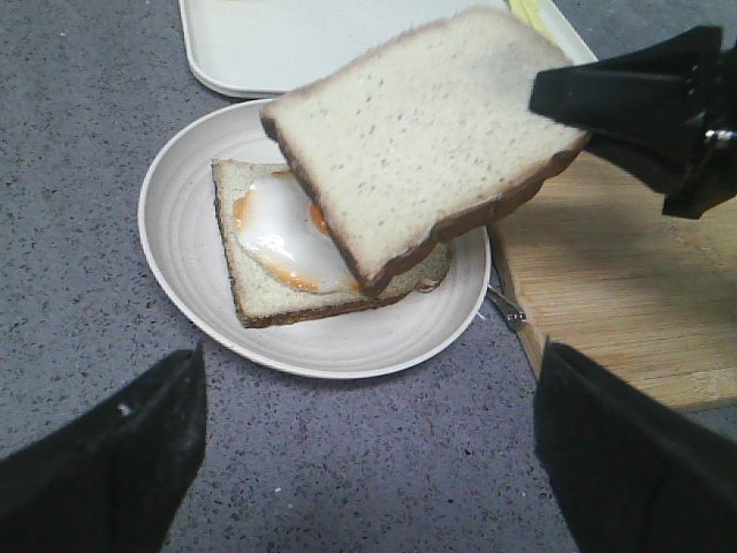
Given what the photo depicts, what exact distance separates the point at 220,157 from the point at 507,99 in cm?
17.8

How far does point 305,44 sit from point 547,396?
423 millimetres

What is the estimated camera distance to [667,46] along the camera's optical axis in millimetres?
241

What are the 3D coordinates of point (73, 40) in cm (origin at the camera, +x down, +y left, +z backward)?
(-14.5, 20.4, -39.3)

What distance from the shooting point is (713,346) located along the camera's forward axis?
1.193 ft

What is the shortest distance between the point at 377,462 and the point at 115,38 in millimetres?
340

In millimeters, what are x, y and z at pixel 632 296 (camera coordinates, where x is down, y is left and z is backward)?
(30, -172, -371)

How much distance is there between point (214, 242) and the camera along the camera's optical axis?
1.048ft

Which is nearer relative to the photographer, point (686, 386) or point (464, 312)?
point (464, 312)

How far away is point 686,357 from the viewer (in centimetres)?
35.0

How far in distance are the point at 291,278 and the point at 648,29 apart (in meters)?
0.573

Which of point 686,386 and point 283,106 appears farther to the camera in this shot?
point 686,386

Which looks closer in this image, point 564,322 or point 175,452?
point 175,452

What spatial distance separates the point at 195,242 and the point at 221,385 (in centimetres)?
8.5

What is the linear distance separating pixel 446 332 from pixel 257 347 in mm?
99

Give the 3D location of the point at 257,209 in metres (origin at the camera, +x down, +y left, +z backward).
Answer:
(-0.023, 0.061, -0.310)

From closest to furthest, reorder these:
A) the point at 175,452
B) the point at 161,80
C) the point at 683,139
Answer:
the point at 175,452
the point at 683,139
the point at 161,80

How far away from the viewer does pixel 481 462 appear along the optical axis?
0.284 meters

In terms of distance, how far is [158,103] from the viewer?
37.8 cm

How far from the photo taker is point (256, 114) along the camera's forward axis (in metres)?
0.364

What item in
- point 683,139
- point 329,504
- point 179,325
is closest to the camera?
point 683,139

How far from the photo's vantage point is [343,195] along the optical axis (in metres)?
0.252

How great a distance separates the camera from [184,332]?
0.285 m
